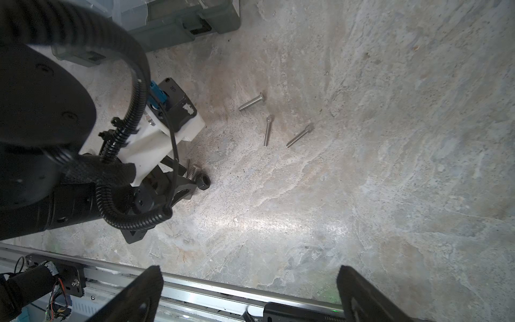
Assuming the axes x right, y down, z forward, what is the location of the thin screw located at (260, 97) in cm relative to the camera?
(1.5, -9.0, 23.1)

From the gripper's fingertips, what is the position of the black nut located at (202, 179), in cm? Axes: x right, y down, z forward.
(-6.7, -4.1, 17.3)

